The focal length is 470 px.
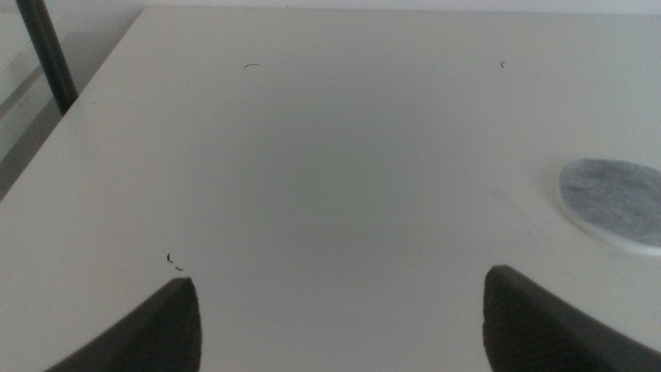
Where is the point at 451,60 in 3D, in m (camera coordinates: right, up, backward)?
(0.126, 0.131, -0.487)

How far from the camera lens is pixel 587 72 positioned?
47.2cm

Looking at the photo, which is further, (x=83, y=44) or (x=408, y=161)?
(x=83, y=44)

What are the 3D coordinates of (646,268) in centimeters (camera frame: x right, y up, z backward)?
(18.8, -4.9, -27.9)

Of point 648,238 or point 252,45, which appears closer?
point 648,238

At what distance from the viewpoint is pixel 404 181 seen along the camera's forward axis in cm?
33.6

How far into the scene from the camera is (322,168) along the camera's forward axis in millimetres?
345

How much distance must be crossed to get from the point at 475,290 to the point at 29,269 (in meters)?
0.255

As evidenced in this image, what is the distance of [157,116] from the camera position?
39.7cm

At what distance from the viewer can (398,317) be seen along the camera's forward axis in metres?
0.250

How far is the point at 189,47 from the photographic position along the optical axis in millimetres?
503

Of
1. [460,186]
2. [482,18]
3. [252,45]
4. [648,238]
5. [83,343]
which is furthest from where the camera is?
[482,18]

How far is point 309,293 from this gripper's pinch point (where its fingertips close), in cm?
14.5

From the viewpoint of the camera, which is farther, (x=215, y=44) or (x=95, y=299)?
(x=215, y=44)

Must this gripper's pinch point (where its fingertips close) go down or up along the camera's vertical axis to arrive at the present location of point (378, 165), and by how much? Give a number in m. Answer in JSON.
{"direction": "up", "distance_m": 0.046}

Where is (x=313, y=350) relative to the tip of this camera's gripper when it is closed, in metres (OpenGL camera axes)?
(-0.012, -0.051, -0.114)

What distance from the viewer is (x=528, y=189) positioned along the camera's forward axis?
331 mm

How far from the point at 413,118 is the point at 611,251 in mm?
180

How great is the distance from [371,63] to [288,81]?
0.091 metres

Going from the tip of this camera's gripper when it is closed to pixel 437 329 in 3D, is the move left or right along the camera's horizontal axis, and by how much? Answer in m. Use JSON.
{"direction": "right", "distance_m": 0.052}

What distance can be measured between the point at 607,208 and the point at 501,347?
0.241 meters

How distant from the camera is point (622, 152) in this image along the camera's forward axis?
0.366 m

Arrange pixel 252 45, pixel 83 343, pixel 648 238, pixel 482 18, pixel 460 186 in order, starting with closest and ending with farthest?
pixel 83 343 → pixel 648 238 → pixel 460 186 → pixel 252 45 → pixel 482 18

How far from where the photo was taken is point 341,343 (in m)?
0.237

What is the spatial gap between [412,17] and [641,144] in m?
0.305

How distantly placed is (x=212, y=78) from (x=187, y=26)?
141 millimetres

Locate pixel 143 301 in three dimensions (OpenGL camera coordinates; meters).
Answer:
(-0.101, -0.062, -0.255)
